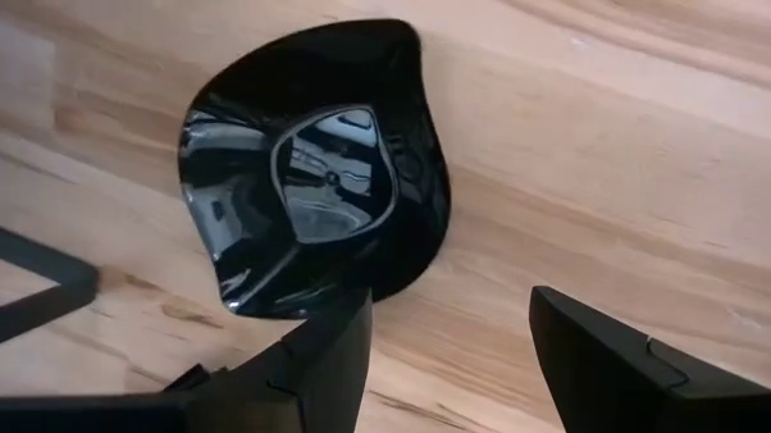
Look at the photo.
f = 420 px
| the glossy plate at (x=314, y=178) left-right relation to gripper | left |
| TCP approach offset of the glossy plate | 43 millimetres |
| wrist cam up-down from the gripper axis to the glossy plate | 23 millimetres up |
